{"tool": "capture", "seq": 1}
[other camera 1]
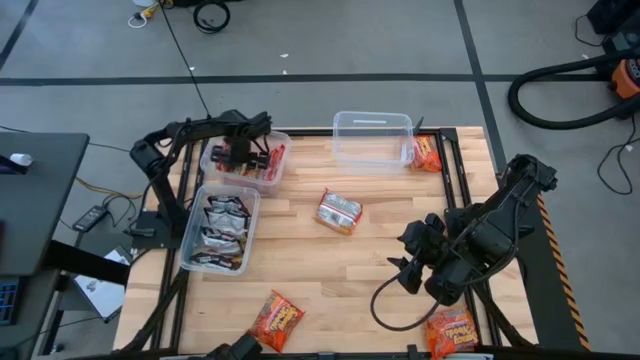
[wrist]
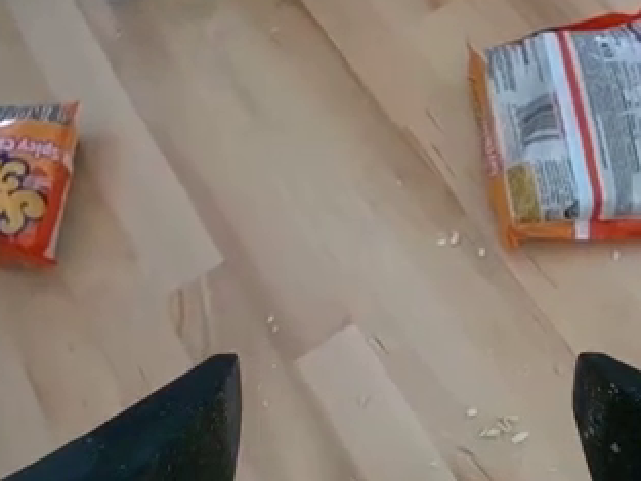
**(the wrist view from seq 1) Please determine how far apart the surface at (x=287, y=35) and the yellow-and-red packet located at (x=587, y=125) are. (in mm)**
220 mm

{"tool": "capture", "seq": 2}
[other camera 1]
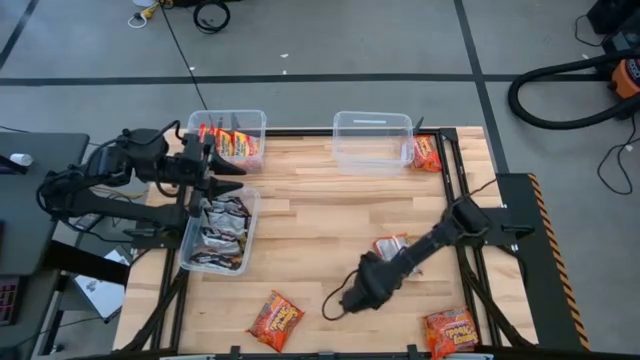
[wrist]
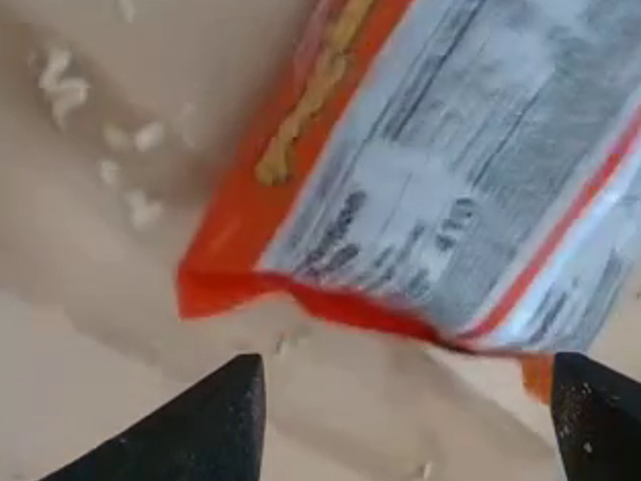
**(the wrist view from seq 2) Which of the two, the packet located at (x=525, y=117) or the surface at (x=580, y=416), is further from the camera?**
the packet located at (x=525, y=117)

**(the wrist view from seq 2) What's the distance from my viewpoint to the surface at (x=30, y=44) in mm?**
128 mm

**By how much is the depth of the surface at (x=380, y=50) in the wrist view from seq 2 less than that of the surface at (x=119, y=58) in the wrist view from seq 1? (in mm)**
369 mm

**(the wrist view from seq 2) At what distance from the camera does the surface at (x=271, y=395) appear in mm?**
183 mm

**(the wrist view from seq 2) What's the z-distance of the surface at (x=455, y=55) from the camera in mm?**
128 mm

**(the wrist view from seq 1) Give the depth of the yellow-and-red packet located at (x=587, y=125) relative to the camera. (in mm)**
369 mm

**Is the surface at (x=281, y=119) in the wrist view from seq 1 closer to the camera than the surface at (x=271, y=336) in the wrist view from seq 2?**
no

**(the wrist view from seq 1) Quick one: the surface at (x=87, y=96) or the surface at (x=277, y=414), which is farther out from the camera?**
the surface at (x=87, y=96)

